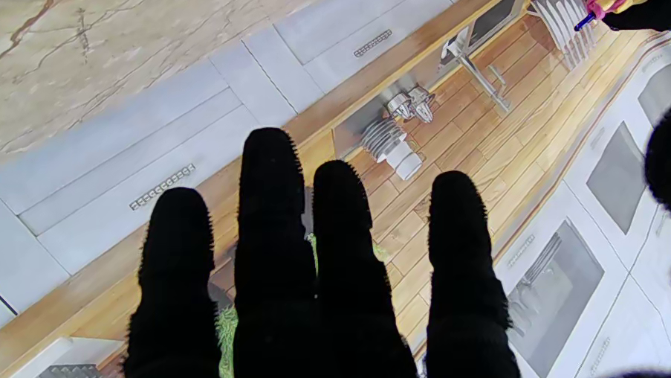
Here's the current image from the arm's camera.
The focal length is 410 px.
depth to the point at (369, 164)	55 cm
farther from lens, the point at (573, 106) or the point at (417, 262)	the point at (573, 106)
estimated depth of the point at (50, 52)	25 cm
